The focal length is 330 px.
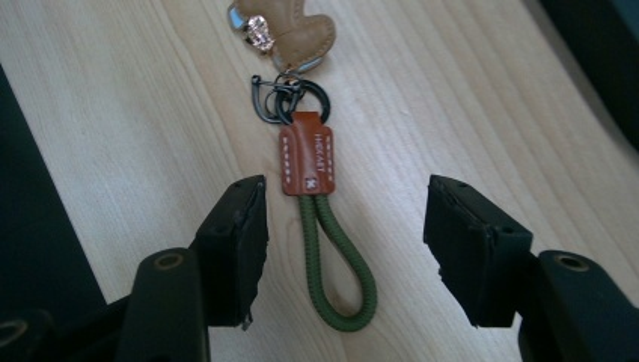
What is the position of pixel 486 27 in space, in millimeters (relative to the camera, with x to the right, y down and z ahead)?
(87, -80, 170)

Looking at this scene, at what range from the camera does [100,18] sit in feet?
0.564

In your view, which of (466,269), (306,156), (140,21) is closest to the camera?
(466,269)

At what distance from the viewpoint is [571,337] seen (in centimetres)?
4.9

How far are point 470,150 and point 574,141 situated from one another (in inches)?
2.09

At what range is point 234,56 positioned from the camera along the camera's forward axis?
16.9 cm

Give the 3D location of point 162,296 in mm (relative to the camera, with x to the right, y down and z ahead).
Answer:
(-27, 20, 55)

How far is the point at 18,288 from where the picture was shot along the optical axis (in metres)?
0.169

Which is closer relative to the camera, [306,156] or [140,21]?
[306,156]

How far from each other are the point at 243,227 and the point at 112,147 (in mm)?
131

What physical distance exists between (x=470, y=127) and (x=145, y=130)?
0.542 ft

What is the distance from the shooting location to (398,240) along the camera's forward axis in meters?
0.160

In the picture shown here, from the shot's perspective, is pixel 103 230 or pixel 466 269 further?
pixel 103 230

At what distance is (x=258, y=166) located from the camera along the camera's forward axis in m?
0.164

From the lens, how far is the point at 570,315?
51 mm

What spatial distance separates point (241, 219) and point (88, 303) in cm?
14.6

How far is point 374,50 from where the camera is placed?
16.9 cm
